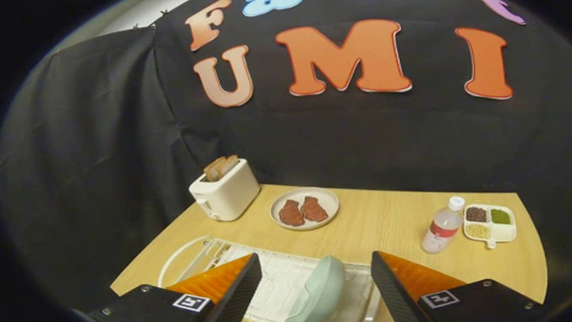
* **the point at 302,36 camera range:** 19 inches.
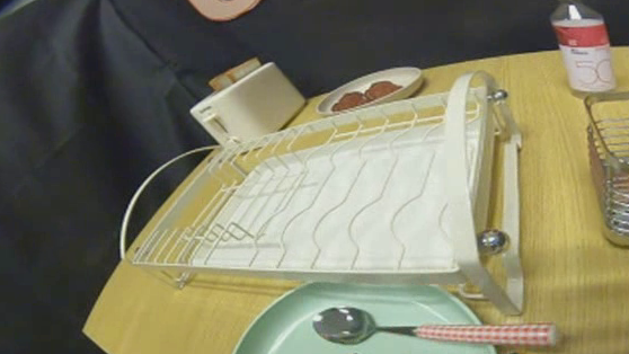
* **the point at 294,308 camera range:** 12 inches.
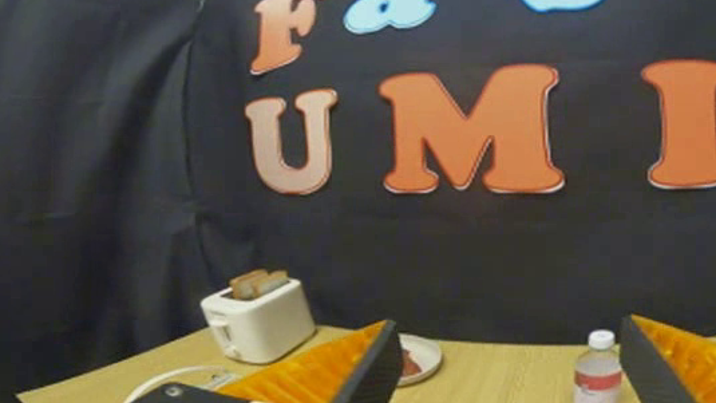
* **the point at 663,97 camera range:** 21 inches.
